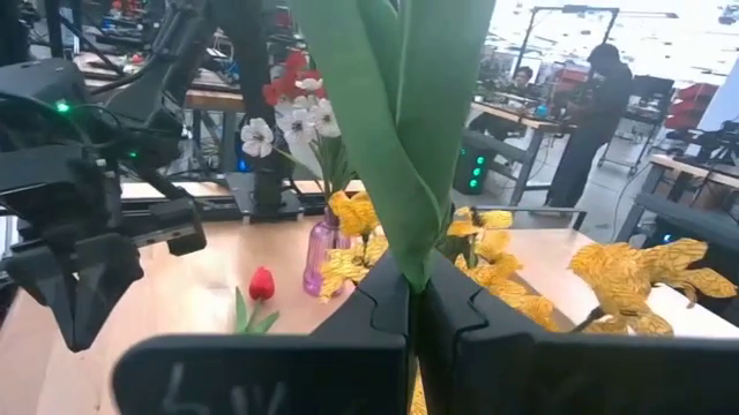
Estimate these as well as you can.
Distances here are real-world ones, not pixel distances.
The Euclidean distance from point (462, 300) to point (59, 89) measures 35.7 cm.
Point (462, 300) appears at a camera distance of 7.3 cm.
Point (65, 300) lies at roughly 25.9 cm from the camera.
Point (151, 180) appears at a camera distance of 40.4 cm.
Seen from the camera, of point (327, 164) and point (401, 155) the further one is point (327, 164).
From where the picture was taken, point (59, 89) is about 29.1 cm away.
